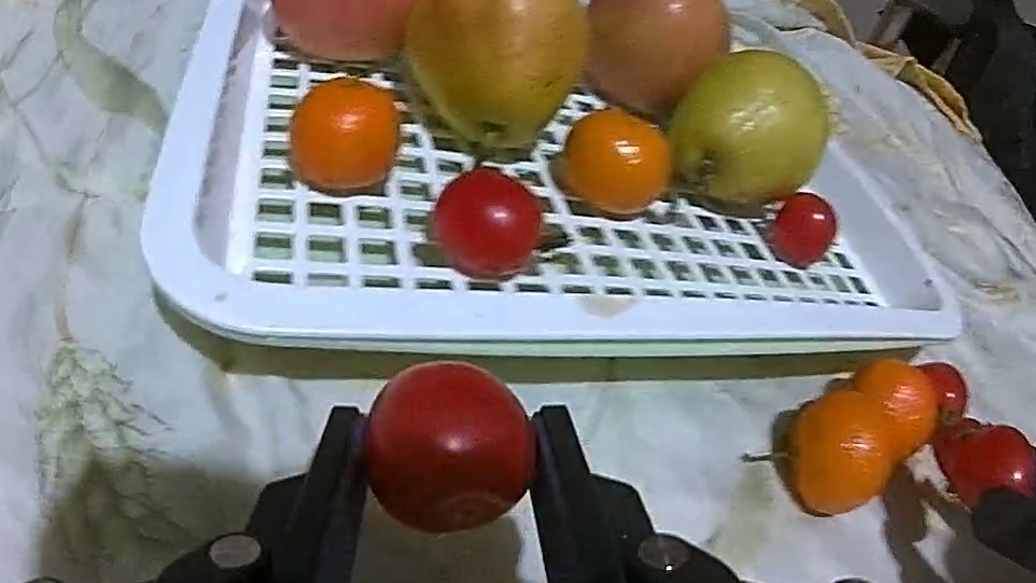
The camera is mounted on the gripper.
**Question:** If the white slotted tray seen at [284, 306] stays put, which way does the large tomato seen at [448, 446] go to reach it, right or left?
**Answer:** left

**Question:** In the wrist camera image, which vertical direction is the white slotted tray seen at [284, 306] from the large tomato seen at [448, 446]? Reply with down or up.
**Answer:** up

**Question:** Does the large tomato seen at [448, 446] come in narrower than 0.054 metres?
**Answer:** yes

